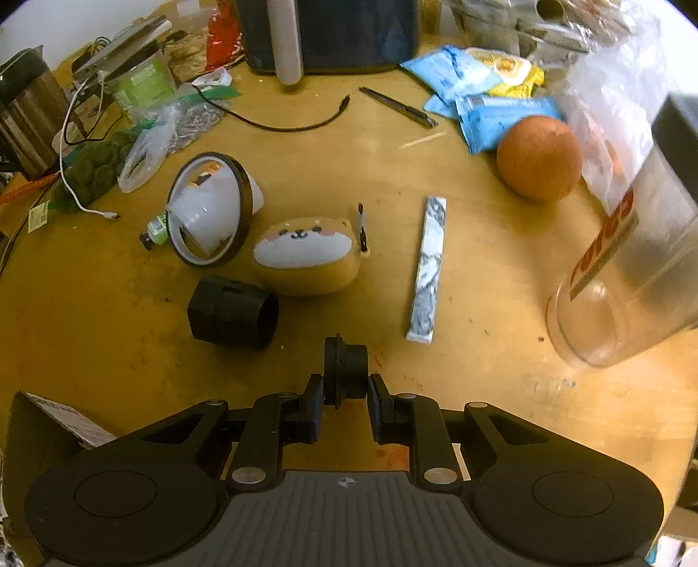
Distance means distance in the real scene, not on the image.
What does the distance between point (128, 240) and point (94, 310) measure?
7.8 cm

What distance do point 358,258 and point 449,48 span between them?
1.168 feet

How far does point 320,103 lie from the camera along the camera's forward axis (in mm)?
339

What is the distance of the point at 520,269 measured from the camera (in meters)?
0.221

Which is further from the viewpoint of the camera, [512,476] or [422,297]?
[422,297]

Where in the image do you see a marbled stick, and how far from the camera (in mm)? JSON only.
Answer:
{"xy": [427, 271], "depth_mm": 215}

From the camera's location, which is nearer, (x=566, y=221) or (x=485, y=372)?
(x=485, y=372)

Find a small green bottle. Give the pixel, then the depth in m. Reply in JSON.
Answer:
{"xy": [154, 231], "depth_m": 0.241}

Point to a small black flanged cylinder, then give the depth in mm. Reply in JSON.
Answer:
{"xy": [346, 364], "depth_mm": 139}

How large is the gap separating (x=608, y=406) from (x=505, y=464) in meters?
0.195

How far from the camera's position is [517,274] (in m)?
0.220

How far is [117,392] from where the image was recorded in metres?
0.205

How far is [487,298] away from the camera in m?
0.213

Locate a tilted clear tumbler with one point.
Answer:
[619,271]

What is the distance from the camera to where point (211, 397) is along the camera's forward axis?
0.655ft

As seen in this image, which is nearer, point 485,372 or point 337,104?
point 485,372

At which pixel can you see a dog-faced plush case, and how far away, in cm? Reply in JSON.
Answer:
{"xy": [305, 255], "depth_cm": 19.1}

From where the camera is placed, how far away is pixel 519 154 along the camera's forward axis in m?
0.218

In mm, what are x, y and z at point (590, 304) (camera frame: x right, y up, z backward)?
(139, -1, -147)

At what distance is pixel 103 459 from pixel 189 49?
72.3 centimetres

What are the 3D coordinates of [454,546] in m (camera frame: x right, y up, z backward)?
(0.016, -0.035, -0.036)

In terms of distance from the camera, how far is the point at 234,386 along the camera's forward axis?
202 millimetres
